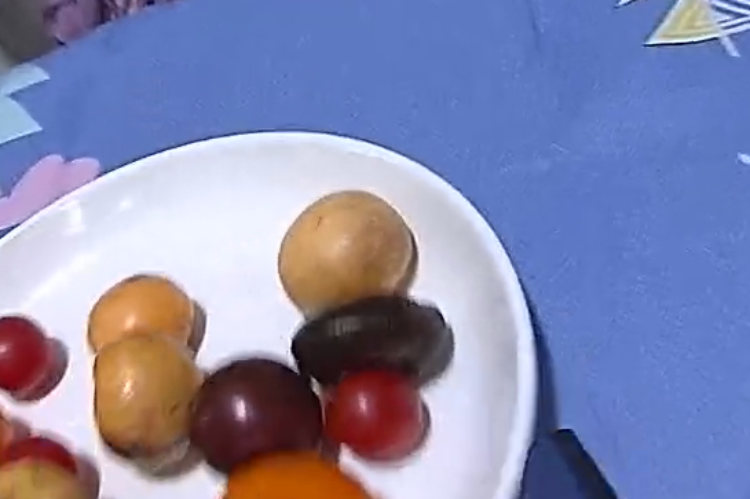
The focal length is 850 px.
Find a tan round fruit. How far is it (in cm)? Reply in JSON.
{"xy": [348, 248], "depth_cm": 27.0}
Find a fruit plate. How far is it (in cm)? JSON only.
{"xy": [202, 211], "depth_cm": 34.2}
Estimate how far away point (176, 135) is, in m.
0.422
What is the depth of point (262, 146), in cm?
33.1
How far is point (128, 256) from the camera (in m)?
0.348
